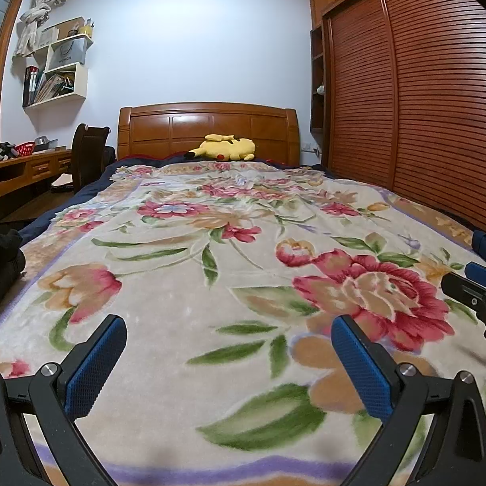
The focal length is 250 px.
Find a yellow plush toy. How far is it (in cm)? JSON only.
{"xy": [224, 147], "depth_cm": 158.3}
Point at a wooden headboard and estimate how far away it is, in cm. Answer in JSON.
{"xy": [208, 129], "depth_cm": 169.5}
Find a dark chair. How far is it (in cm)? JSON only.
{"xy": [89, 153], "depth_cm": 112.7}
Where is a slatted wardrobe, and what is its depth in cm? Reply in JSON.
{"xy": [413, 101], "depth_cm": 72.4}
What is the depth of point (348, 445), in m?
0.12
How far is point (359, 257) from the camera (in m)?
0.43
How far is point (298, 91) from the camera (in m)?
1.73
